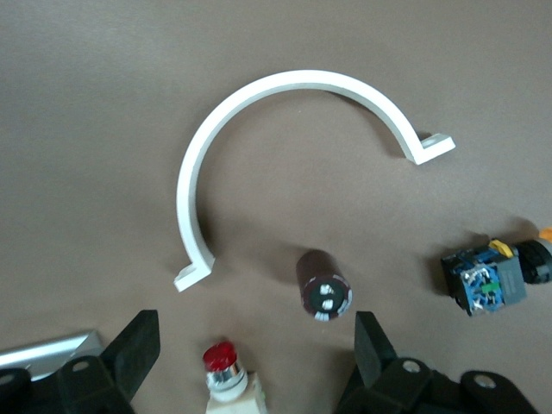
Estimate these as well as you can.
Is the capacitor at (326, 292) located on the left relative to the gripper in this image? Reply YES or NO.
NO
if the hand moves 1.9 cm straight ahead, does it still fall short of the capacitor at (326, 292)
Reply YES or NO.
YES
